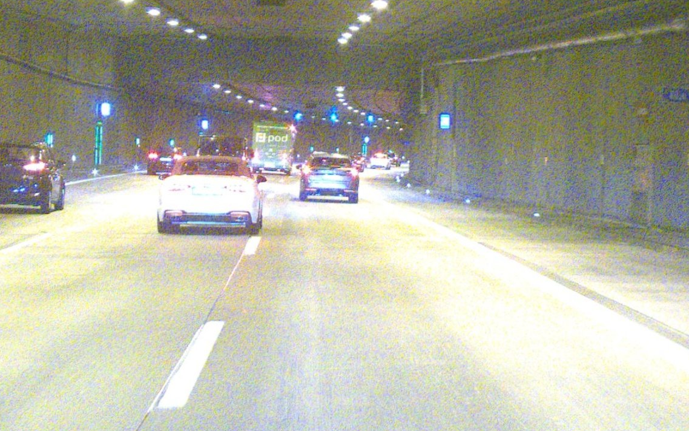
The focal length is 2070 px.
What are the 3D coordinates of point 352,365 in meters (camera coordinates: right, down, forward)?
(0.06, 1.07, 14.95)

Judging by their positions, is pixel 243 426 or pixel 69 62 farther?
pixel 69 62

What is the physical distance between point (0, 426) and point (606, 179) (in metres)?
36.5

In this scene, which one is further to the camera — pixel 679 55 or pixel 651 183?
pixel 651 183

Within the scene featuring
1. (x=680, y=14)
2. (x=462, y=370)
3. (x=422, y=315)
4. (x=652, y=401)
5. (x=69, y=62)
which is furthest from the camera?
(x=69, y=62)

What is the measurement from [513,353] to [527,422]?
426cm

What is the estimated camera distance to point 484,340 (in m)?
17.1

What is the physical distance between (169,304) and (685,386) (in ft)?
25.9

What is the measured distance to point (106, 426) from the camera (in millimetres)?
11615

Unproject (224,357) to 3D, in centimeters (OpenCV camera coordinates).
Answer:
(-90, 106, 1570)

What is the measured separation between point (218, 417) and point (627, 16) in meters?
29.2

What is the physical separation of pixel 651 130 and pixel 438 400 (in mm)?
28844

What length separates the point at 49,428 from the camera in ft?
38.1

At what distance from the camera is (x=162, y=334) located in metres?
17.5

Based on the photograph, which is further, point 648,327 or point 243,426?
point 648,327

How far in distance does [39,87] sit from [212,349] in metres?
56.0

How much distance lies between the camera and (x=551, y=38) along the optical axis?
184 ft

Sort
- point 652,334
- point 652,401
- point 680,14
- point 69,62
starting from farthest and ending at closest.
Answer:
point 69,62, point 680,14, point 652,334, point 652,401

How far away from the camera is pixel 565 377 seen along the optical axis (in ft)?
47.1

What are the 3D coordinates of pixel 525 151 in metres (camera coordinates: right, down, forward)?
(5.71, -1.98, 65.17)

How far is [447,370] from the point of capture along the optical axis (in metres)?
14.8

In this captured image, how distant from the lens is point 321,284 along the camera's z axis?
24.2 metres

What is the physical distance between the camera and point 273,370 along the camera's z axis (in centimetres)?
1478
